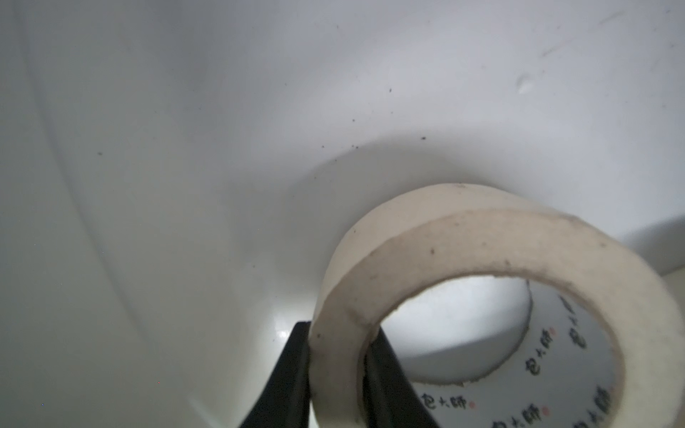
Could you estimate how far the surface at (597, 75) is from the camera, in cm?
8.4
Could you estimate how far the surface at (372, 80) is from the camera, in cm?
9.5
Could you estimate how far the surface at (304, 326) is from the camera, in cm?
9.0
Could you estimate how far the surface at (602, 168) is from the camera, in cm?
8.9
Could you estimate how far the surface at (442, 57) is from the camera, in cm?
8.9
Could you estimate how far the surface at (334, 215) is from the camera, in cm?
11.0
